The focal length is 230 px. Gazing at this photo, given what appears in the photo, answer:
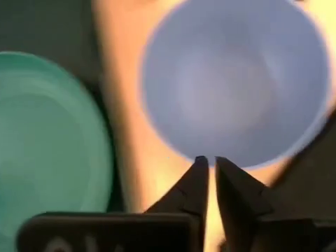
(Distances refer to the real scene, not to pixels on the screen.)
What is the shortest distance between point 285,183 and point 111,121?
19.9 centimetres

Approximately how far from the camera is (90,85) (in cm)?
27.3

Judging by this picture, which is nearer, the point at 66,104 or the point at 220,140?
the point at 220,140

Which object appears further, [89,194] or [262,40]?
[89,194]

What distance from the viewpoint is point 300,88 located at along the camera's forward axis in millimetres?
185

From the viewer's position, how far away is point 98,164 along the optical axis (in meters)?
0.27

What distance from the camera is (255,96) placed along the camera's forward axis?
23.3 cm

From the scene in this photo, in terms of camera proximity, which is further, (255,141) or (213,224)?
(213,224)

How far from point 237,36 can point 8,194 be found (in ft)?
1.04

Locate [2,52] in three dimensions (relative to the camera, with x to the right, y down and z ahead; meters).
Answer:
(-0.190, -0.085, 0.272)

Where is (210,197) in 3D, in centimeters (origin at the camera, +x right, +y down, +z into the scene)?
(4.7, 7.7, 24.1)

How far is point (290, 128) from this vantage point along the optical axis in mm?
181

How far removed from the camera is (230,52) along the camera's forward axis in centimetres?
23.8

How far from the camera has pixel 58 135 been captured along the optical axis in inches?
11.01

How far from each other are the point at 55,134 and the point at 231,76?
0.715 feet

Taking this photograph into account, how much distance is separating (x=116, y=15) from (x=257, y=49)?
0.560 ft

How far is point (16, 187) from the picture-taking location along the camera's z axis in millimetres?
281
